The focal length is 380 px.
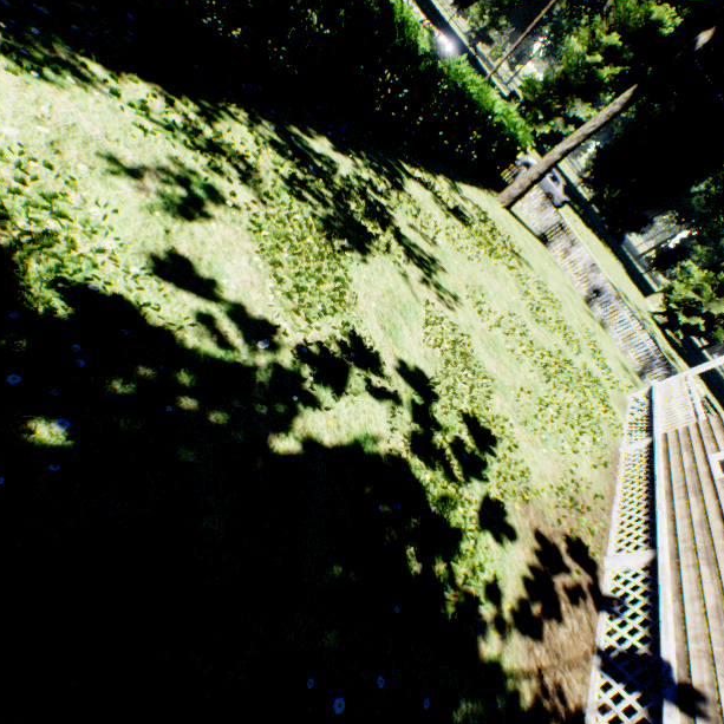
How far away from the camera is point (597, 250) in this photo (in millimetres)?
36673

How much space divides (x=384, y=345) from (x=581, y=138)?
15.2 meters

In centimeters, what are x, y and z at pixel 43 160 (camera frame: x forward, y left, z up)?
(377, 314, 199)

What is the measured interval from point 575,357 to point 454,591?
35.0 ft

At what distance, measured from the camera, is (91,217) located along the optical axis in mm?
3789

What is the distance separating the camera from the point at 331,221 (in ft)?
22.2

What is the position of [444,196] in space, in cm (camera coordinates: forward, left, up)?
(1218, -266, 529)

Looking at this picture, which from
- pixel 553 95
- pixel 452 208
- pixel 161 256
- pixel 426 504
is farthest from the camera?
pixel 553 95

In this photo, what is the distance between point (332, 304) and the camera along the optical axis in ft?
18.4

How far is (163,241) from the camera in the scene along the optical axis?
165 inches

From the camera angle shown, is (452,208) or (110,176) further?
(452,208)

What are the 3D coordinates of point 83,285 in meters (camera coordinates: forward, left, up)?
(3.40, 2.49, 0.68)

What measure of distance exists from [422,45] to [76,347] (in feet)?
35.2

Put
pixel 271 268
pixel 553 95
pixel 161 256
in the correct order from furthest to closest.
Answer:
pixel 553 95, pixel 271 268, pixel 161 256

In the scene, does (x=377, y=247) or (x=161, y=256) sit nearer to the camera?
(x=161, y=256)

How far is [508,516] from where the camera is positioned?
575 cm

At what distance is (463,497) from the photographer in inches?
208

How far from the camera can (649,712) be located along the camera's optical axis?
4.35 m

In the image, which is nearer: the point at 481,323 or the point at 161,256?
the point at 161,256

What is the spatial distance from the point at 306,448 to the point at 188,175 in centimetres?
388

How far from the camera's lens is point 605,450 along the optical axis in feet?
32.9

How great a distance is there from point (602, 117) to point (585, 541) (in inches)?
619

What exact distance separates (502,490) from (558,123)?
39389mm
